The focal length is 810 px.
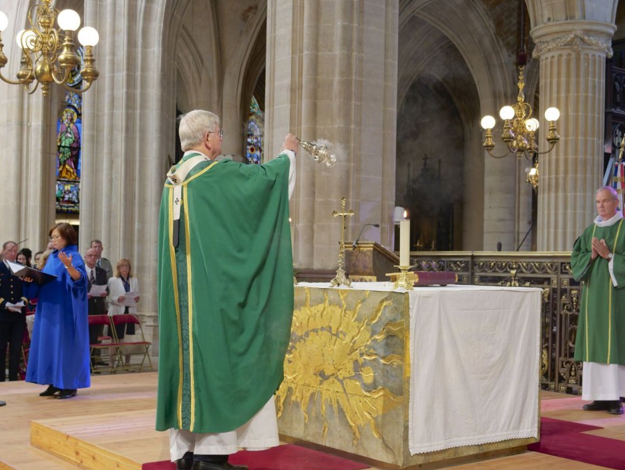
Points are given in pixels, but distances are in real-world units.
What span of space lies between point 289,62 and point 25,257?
4538 mm

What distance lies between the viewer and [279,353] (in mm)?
3825

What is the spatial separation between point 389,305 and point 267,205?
2.59ft

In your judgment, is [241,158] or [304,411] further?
[241,158]

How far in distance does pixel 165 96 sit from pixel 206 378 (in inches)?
418

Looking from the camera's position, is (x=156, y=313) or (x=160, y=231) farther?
(x=156, y=313)

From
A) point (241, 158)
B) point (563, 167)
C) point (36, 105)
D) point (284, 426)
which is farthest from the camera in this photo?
point (241, 158)

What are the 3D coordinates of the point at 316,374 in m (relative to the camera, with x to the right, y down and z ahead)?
(0.02, 0.77, 4.48)

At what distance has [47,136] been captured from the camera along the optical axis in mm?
17171

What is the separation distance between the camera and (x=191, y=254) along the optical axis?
3.81 metres

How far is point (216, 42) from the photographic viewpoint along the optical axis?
69.5 feet

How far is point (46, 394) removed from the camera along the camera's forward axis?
6.93 meters

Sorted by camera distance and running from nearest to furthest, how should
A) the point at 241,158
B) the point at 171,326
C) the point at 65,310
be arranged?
1. the point at 171,326
2. the point at 65,310
3. the point at 241,158

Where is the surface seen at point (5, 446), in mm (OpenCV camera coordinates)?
(-1960, 1352, 5112)

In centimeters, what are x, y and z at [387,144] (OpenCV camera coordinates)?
(82, -98, 895)

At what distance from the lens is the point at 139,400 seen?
6.59 meters

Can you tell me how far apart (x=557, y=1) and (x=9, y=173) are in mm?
11385

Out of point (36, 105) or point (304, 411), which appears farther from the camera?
point (36, 105)

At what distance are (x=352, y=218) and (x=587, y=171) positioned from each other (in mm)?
5559

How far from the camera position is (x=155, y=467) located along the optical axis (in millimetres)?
3926

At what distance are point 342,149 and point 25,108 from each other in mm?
10820

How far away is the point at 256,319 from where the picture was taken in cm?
377

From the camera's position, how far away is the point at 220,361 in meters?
3.68
